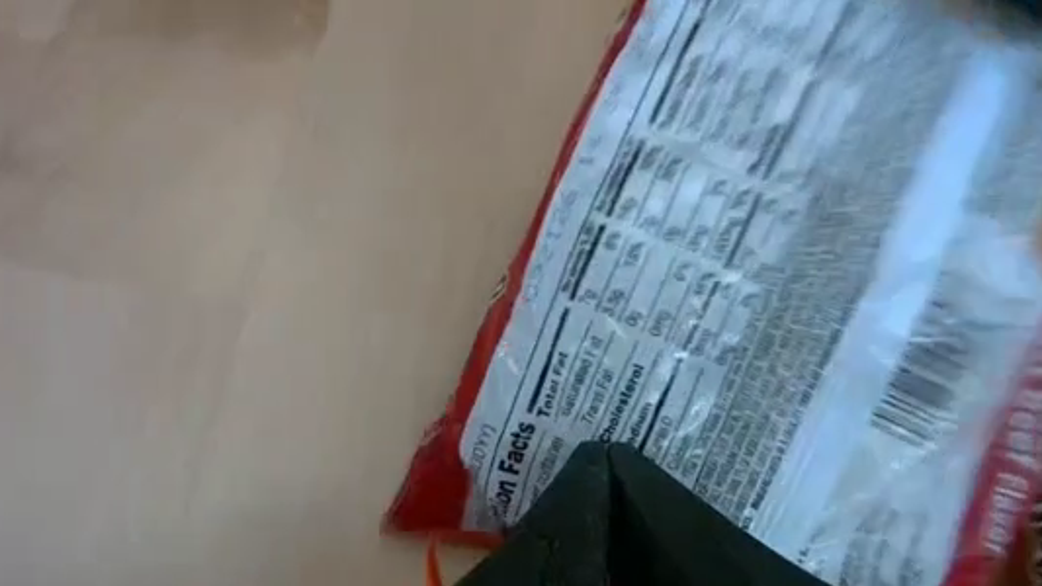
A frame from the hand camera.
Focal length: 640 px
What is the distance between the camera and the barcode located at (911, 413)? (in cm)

The depth is 10.9 centimetres.

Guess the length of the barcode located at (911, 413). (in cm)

2.4 centimetres, roughly.

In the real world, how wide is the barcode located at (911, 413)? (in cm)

About 1.1 centimetres, judging by the image.

